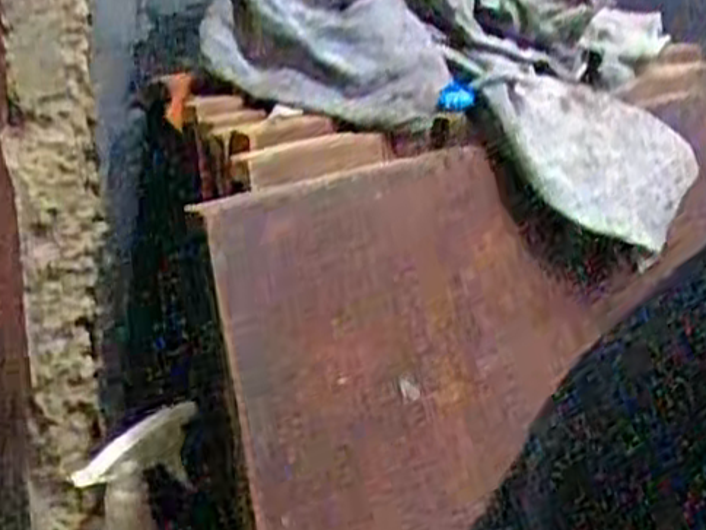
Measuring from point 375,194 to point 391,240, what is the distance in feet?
0.085

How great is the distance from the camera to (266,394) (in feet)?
1.748

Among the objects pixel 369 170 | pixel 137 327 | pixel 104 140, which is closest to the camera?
pixel 369 170

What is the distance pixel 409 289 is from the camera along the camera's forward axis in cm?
57.0

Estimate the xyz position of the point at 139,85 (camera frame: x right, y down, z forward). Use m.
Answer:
(-0.145, -0.122, 0.704)

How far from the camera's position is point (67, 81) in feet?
2.240

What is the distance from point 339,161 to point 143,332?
0.986 feet

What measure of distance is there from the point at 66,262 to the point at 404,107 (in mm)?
286

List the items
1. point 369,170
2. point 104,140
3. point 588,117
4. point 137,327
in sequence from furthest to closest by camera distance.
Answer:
point 137,327 → point 104,140 → point 588,117 → point 369,170

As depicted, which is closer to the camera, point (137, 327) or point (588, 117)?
point (588, 117)

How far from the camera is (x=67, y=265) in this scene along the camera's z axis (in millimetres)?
726

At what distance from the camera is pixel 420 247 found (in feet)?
1.874

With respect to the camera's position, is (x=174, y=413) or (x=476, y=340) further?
(x=174, y=413)

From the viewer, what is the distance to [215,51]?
2.120ft

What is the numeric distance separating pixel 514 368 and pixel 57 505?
0.419m

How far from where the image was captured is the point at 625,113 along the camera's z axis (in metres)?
0.640

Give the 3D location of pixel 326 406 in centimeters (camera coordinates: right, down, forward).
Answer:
(-1.4, 7.5, 55.6)

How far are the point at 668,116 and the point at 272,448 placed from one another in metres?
0.344

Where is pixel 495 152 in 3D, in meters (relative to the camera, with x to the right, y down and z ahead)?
(0.080, -0.063, 0.587)

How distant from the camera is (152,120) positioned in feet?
2.299

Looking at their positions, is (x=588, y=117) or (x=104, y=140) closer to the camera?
(x=588, y=117)

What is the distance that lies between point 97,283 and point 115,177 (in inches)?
3.30

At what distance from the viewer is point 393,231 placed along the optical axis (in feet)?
1.842
